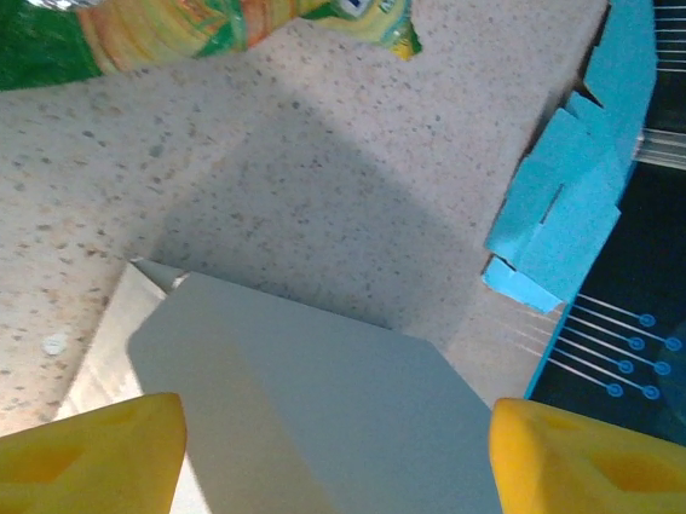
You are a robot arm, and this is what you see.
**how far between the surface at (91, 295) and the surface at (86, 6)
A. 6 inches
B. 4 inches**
B. 4 inches

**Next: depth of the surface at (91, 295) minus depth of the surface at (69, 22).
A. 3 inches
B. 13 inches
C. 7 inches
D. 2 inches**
D. 2 inches

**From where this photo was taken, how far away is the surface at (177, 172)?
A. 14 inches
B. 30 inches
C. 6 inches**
C. 6 inches

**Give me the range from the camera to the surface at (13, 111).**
5 inches

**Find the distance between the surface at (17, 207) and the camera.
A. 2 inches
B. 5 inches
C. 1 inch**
B. 5 inches

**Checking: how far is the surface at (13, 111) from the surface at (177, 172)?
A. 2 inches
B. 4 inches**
A. 2 inches

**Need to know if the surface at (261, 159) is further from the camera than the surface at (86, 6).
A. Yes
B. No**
A. Yes

